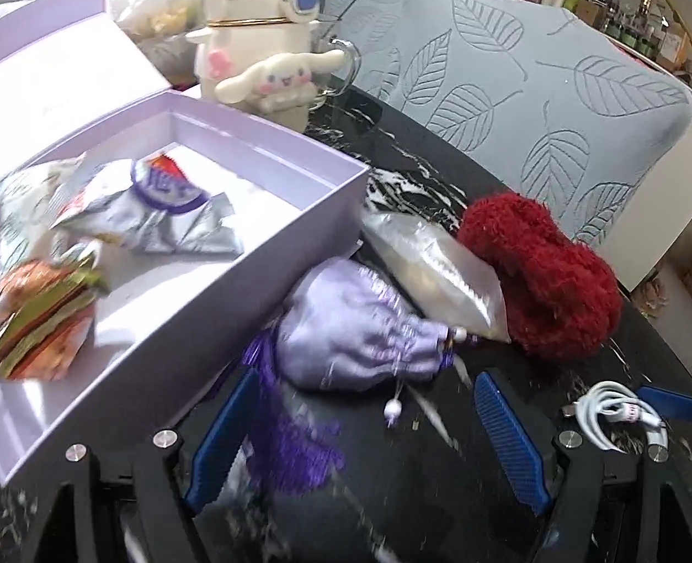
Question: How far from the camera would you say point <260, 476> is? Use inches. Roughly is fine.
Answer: 5 in

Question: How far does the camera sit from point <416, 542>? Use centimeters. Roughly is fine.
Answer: 11 cm

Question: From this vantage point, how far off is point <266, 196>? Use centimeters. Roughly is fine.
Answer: 23 cm

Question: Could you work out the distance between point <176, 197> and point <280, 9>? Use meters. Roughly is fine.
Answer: 0.15 m

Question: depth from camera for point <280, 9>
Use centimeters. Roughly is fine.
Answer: 17 cm

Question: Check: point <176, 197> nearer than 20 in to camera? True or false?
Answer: true

